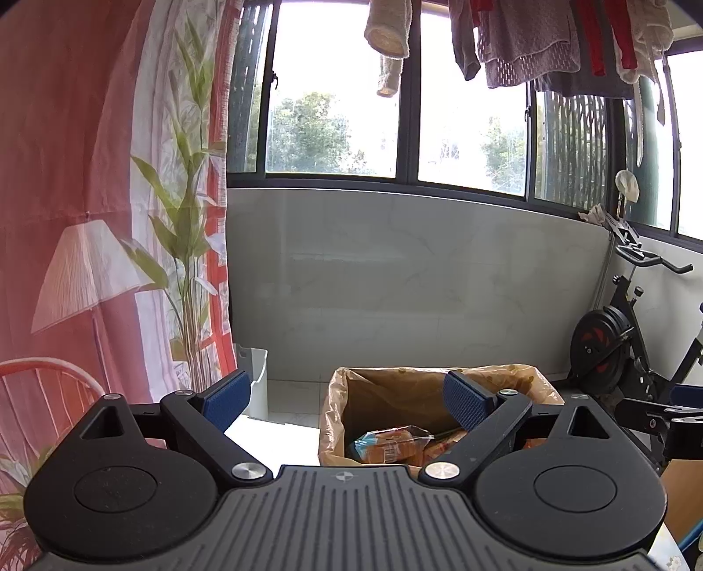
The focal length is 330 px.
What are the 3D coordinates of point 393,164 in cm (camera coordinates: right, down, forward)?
(24.7, -67.1, 156.6)

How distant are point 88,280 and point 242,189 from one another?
1.186 meters

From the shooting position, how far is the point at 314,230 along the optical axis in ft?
4.919

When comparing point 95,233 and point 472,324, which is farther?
point 472,324

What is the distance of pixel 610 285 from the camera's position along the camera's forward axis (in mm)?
1528

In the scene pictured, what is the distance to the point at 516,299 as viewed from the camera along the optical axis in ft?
5.395

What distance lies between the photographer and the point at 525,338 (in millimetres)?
1720

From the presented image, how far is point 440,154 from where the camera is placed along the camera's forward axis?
5.104 feet

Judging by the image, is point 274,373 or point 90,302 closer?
point 90,302

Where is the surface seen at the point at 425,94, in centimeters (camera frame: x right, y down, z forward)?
(42.1, -105.9, 144.6)

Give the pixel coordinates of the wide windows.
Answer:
[334, 101]

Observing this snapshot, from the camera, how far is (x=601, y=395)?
1.347 meters

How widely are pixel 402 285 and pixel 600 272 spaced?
1320 millimetres

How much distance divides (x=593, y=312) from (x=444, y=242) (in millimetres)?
966

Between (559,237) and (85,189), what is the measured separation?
1.992 m

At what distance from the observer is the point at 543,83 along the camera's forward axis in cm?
105.5

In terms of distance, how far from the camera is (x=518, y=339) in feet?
5.637

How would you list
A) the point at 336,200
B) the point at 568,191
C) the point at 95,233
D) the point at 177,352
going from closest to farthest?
the point at 95,233
the point at 177,352
the point at 336,200
the point at 568,191
